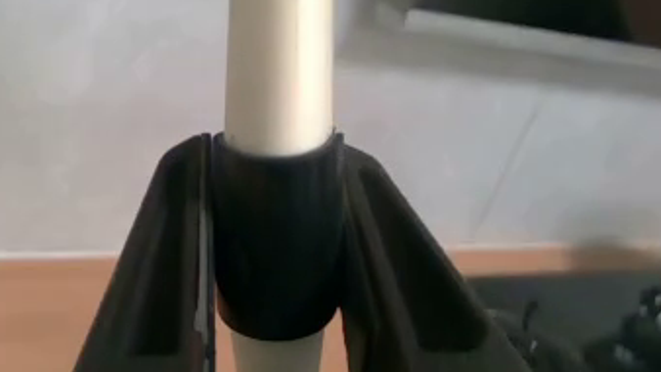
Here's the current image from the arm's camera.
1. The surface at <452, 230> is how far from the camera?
Around 989 mm.
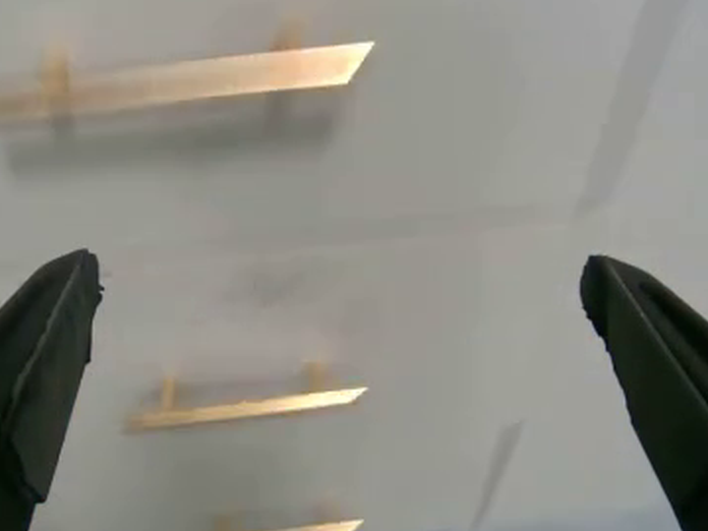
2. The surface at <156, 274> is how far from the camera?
Around 304 mm.
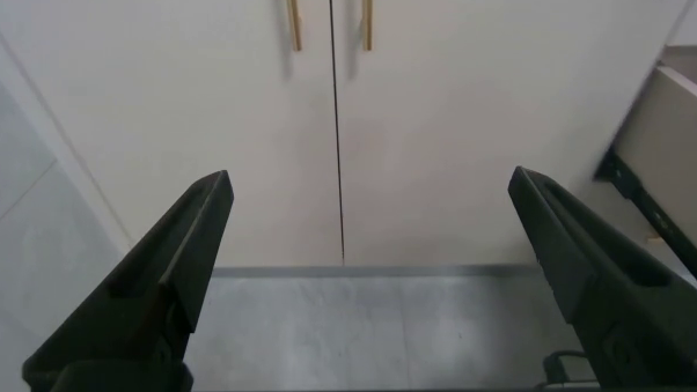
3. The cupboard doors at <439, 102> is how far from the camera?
Around 480 mm.
